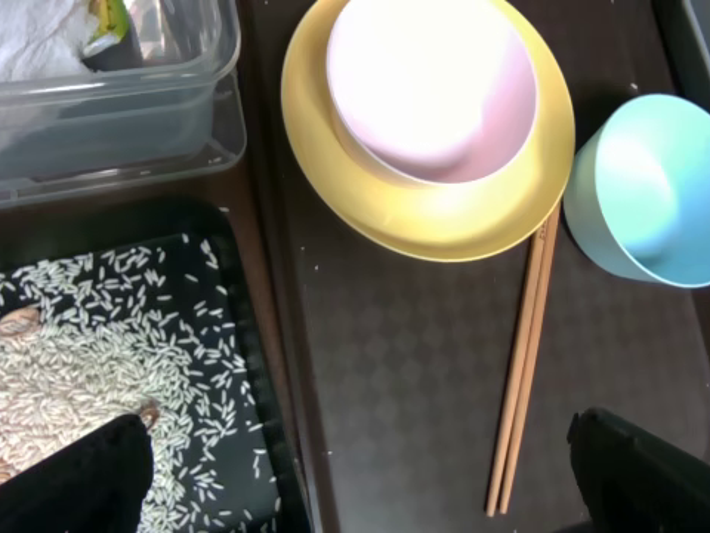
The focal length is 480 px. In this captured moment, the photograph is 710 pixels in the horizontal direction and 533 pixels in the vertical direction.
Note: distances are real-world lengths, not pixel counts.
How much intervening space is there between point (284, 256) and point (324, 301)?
0.033 m

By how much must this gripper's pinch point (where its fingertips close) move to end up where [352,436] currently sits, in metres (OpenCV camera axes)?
(-0.001, 0.059, 0.167)

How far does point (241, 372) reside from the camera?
0.253 metres

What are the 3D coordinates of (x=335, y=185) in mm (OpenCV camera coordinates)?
(-11, -46, 276)

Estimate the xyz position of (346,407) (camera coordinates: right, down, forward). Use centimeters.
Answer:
(-0.5, 7.8, 26.4)

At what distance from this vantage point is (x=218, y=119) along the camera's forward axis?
266 millimetres

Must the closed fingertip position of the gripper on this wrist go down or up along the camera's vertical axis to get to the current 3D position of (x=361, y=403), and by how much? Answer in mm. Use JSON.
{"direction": "down", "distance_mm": 42}

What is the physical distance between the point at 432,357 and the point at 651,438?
209 mm

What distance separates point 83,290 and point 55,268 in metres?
0.017

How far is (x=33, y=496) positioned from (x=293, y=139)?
8.96 inches

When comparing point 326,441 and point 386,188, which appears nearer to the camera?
point 326,441

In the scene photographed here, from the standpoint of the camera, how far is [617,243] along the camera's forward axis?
0.268 meters

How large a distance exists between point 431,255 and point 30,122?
0.198m

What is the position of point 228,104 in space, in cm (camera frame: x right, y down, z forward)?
(-7.0, -9.0, 26.7)

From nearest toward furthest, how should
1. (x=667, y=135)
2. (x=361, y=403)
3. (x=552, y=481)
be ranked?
(x=361, y=403) < (x=552, y=481) < (x=667, y=135)

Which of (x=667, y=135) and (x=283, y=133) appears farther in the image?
(x=667, y=135)

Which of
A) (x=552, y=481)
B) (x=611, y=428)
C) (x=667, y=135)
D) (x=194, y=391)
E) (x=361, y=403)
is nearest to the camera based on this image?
(x=611, y=428)

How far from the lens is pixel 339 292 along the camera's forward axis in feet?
0.895

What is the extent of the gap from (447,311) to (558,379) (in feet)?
0.278

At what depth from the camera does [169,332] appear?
247 millimetres

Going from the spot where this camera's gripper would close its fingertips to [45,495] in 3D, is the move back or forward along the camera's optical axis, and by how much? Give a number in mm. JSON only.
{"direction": "back", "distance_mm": 27}

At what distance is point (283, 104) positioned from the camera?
270 millimetres

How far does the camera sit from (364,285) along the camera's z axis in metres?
0.277

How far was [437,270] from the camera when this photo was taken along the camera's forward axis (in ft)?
0.951

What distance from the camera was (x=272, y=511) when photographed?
24.7 centimetres

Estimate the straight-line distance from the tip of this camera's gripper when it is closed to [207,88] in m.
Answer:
0.150

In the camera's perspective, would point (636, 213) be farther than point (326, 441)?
Yes
